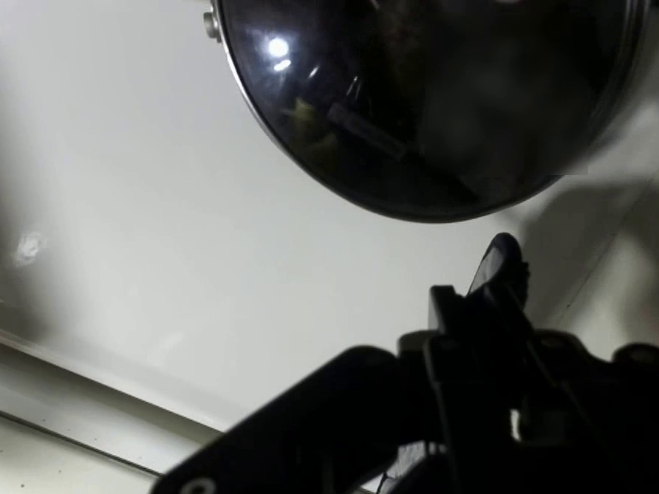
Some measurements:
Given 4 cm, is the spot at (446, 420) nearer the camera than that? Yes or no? no
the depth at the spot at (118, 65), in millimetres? The depth is 327 mm.
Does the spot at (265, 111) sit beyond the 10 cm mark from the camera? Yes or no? yes
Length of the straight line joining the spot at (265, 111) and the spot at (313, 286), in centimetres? Approximately 16 cm.
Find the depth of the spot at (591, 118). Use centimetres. That's 26 cm.
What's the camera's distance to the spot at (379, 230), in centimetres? About 37 cm.
